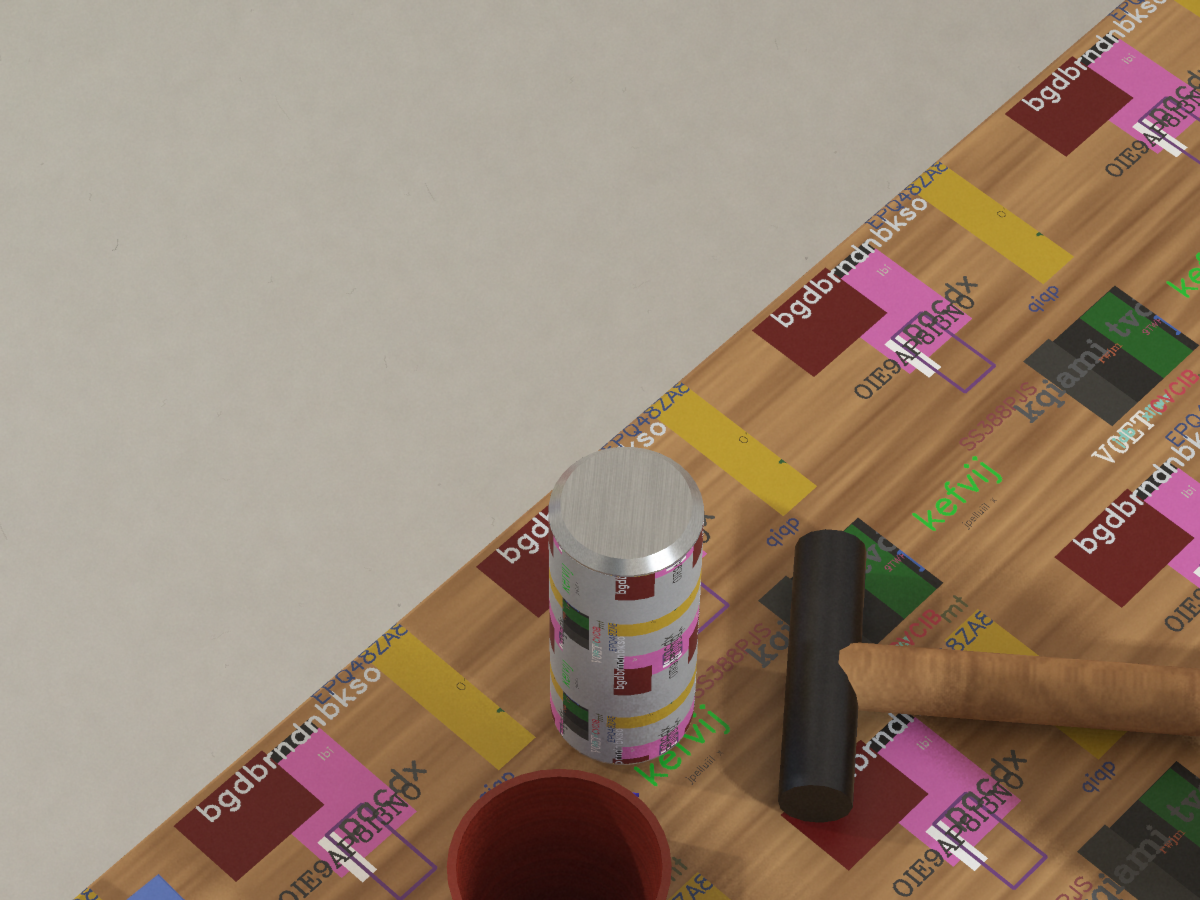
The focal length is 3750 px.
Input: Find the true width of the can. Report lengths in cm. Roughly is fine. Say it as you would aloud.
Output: five centimetres
